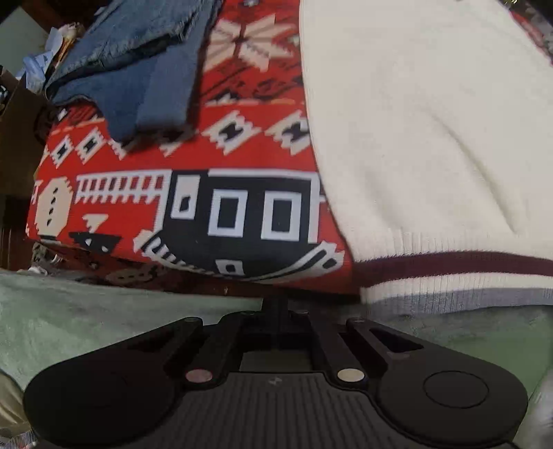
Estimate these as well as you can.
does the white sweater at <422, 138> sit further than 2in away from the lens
Yes
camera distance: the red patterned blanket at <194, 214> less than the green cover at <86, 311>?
Yes
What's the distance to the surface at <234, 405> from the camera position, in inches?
2.0in
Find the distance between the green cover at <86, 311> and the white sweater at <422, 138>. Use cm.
34.8cm
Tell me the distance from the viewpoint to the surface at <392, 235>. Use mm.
140mm
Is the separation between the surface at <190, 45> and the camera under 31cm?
Yes
